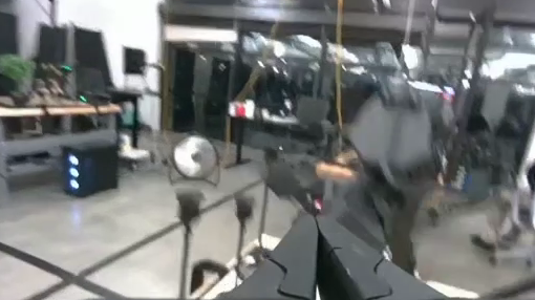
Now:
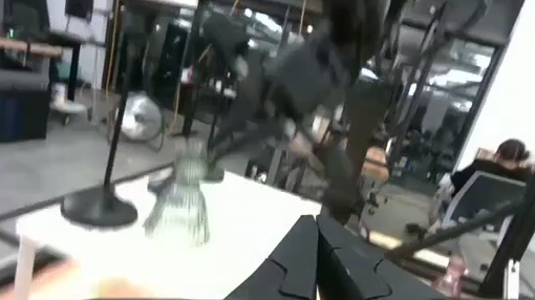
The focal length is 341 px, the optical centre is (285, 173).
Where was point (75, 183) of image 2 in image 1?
[146, 227]
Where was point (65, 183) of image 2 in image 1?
[138, 228]
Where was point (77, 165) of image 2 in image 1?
[146, 209]
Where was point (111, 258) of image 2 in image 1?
out of view
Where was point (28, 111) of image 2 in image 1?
[102, 165]
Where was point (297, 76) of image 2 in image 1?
hidden
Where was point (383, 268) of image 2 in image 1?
on the gripper
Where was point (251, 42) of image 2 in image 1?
moved
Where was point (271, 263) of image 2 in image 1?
on the gripper
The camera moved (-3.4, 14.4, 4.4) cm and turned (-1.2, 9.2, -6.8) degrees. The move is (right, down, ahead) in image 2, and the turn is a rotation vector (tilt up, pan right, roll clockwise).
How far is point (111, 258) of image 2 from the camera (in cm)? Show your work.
Match in image 1: out of view, so can't triangulate
Depth by eye ≈ 28.6 cm
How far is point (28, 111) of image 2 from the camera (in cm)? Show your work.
Match in image 1: (102, 165)
Lens distortion: small
Without the rotation = (102, 165) rotated by (1.2, -9.2, 6.8) degrees = (27, 129)
Parallax in y = 129 − 111 = 18 px
Pixels from centre = 129 − 173 = -44 px
Depth = (focal length × move down − pixels from centre × move ahead) ÷ parallax = (341 × 14.4 − (-44) × 4.4) ÷ 18 = (4910.4 − (-193.6)) ÷ 18 = 5104 ÷ 18 = 283.6 cm
